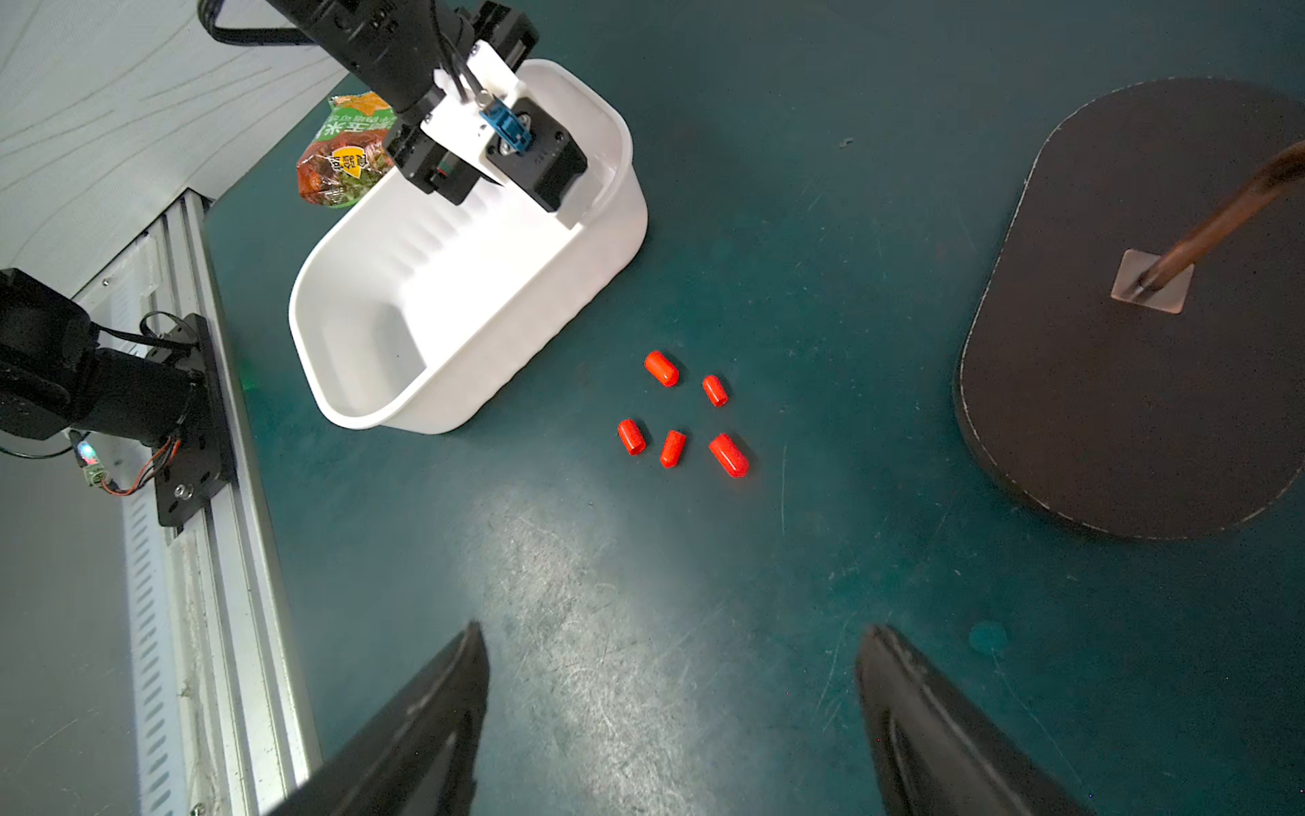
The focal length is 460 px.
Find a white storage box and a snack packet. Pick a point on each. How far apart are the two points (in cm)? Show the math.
White storage box: at (437, 290), depth ≈ 38.4 cm
Snack packet: at (346, 162), depth ≈ 39.6 cm
Difference across the image ≈ 13.6 cm
Depth difference = 39.6 − 38.4 = 1.2 cm
Straight-line distance = √(difference across the image² + depth difference²) = √(13.6² + 1.2²) = 13.7 cm
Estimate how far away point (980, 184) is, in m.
0.28
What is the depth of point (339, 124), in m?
0.41
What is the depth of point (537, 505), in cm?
29.4
